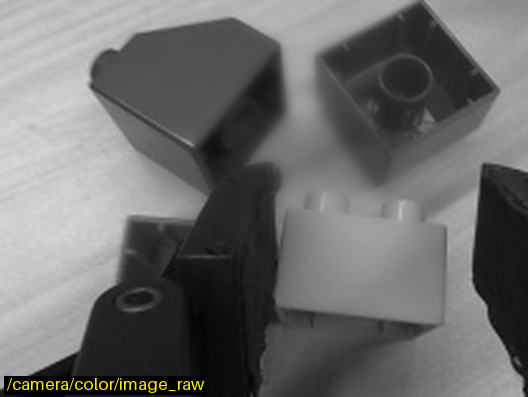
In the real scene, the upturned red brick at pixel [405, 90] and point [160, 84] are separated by 0.06 m, point to point.
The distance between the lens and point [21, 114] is 0.16 m.
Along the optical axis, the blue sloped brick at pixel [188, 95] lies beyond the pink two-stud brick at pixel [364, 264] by 0.03 m.
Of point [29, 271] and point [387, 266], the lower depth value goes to point [387, 266].
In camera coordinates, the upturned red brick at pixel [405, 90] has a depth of 0.13 m.
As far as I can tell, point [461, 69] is 0.13 m from the camera.
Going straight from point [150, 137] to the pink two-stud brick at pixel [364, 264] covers 0.06 m.
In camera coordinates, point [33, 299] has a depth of 0.14 m.
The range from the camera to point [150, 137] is 0.13 m.
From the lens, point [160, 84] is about 0.12 m away.
